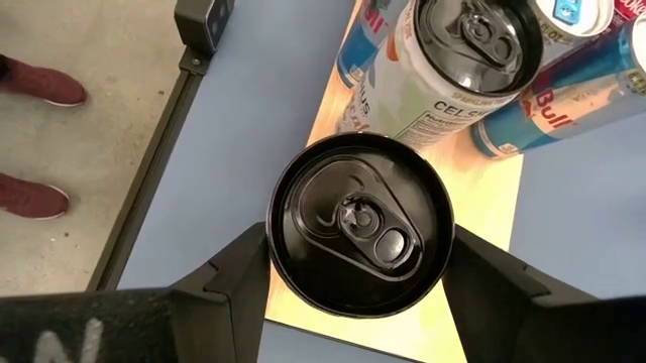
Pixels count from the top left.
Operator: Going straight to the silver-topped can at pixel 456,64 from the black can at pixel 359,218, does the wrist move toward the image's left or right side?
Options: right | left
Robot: right
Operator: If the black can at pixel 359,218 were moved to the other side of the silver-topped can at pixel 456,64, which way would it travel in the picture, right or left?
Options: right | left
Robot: right
